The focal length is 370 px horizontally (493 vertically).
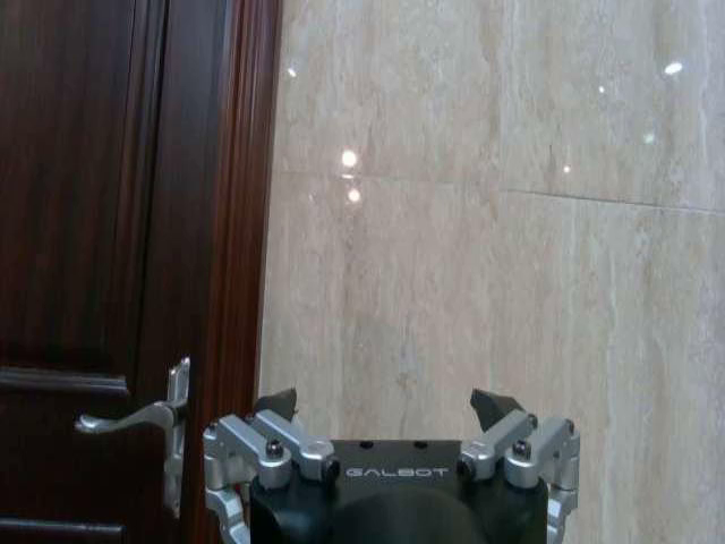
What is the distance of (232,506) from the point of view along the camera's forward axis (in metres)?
0.149

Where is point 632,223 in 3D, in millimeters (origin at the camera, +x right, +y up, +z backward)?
(289, 43, -398)

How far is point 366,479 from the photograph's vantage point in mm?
125

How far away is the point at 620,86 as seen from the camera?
1.341 feet

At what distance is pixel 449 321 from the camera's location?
0.388 meters

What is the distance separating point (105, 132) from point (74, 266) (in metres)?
0.141

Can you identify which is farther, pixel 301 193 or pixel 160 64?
pixel 160 64

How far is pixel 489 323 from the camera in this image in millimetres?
388

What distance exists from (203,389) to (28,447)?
298 millimetres

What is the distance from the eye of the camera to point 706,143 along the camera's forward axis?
15.96 inches

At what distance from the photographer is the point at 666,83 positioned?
0.410 metres

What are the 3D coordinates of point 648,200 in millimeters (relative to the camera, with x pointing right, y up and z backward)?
(308, 62, -400)

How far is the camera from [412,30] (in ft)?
1.348

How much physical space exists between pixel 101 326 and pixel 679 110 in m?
0.722

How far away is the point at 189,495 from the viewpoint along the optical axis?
1.221 feet

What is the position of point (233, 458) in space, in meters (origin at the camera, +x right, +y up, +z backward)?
(-0.054, -0.056, -0.151)

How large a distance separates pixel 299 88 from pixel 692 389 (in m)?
0.483

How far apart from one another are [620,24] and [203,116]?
51.6cm

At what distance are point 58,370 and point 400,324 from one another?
0.448m

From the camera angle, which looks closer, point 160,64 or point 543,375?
point 543,375
